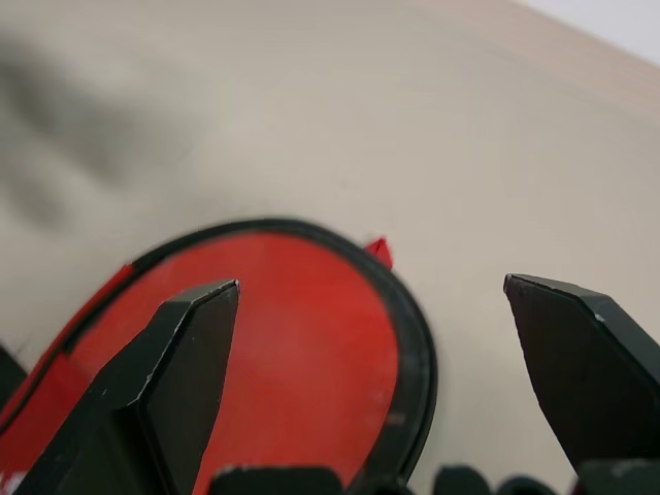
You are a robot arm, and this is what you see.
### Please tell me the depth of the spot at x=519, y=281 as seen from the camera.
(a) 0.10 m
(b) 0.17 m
a

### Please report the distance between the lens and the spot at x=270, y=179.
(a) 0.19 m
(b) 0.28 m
b

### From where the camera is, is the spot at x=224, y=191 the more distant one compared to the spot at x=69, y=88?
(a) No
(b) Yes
a

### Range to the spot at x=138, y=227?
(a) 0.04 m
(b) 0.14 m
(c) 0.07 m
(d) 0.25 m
d

